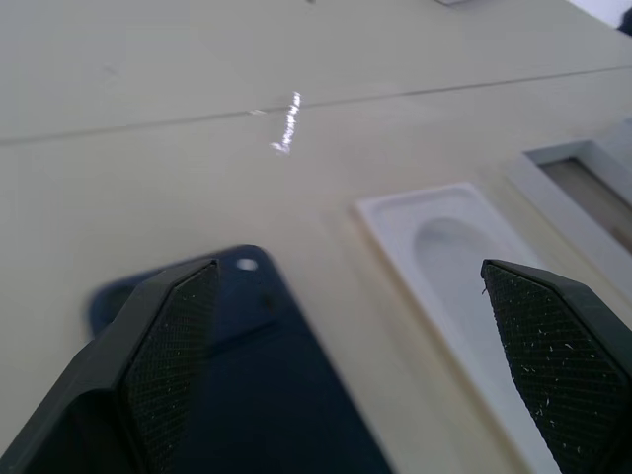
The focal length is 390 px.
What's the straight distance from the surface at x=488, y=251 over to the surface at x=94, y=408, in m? Approx. 0.221 metres
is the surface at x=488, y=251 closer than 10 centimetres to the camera No
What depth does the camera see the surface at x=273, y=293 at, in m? Approx. 0.170 metres
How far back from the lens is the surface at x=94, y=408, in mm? Approx. 55 millimetres
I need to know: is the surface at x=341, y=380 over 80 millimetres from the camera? Yes
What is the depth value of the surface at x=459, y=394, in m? Approx. 0.168 metres
